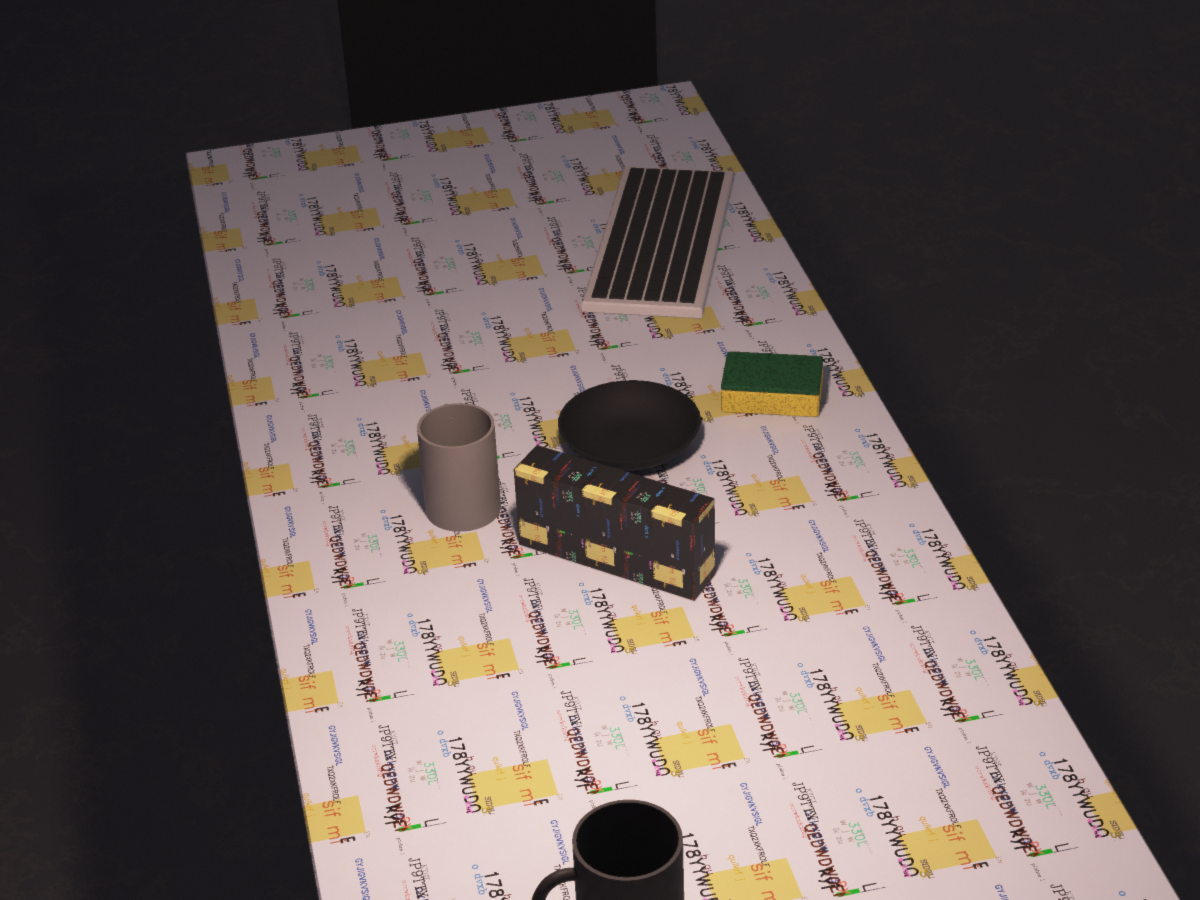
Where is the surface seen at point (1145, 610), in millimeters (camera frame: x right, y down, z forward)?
(757, 223, 3113)

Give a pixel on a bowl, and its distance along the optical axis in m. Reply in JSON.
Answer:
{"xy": [629, 424], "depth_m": 2.236}

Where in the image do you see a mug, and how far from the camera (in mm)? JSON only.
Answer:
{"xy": [459, 467], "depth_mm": 2069}

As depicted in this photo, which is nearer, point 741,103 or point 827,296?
point 827,296

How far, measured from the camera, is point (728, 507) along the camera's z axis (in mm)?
2128

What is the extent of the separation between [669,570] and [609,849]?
0.379m

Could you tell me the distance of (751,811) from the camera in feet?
5.919

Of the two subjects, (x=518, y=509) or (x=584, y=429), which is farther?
(x=584, y=429)

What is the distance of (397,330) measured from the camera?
2399mm

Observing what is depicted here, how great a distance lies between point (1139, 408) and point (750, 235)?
46.99 inches

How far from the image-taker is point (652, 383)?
2244 mm

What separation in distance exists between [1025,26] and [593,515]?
9.436ft

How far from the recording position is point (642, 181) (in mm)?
2611

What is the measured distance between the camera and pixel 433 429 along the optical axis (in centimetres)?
211.6

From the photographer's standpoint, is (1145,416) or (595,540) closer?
(595,540)

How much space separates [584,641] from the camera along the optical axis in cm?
197.9

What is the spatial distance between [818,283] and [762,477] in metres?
1.710

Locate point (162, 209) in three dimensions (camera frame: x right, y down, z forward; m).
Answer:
(-0.804, -0.442, 4.122)

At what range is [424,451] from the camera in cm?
207.5
